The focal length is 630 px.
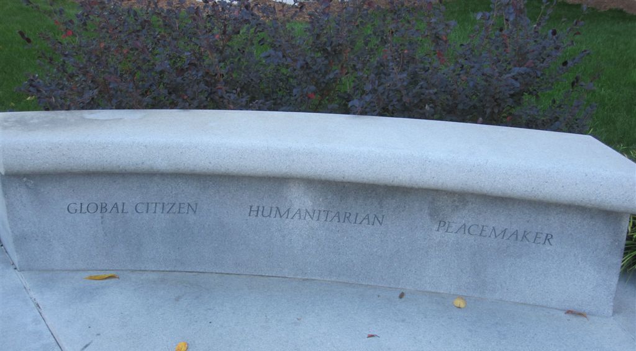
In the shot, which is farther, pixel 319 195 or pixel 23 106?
pixel 23 106

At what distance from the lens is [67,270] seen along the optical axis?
3496 mm

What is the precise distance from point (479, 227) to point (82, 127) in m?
2.10

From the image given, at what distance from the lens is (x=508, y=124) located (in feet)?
13.5

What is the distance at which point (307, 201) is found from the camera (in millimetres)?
3305

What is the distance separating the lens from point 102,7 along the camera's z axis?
13.3 feet

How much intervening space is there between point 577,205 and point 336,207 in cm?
116

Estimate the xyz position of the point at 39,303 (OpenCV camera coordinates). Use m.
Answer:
(-1.40, 0.65, 3.20)

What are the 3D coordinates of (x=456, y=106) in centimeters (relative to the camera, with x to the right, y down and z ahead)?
(88, -44, 402)

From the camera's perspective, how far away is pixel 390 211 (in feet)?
10.7

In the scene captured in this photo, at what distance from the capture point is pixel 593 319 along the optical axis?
3264mm

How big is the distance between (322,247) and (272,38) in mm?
1454

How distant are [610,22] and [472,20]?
9.75 ft

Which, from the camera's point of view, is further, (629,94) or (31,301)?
(629,94)

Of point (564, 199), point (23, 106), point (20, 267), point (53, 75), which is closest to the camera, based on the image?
point (564, 199)

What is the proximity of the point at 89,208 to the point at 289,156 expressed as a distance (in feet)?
3.75

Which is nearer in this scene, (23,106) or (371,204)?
(371,204)

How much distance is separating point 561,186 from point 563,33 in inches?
70.3

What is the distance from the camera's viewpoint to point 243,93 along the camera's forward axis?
416 centimetres

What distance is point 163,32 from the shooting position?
14.2 feet

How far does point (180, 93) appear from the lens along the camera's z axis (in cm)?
405

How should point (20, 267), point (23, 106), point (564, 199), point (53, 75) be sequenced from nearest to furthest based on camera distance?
point (564, 199), point (20, 267), point (53, 75), point (23, 106)

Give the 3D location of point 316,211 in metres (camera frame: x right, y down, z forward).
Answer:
(-0.01, 0.19, 3.32)
